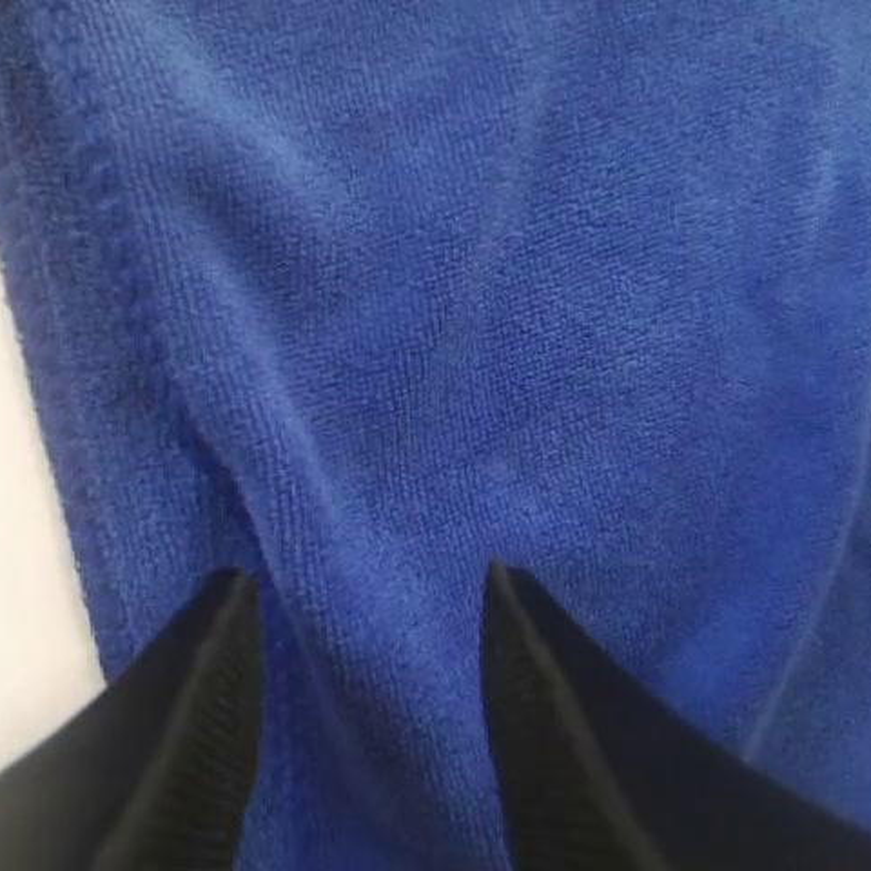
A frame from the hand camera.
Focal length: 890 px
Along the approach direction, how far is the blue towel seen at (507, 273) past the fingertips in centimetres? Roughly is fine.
4 cm
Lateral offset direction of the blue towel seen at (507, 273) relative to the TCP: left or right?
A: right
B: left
A: right
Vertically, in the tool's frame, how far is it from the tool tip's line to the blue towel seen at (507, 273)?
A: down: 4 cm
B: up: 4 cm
B: up: 4 cm
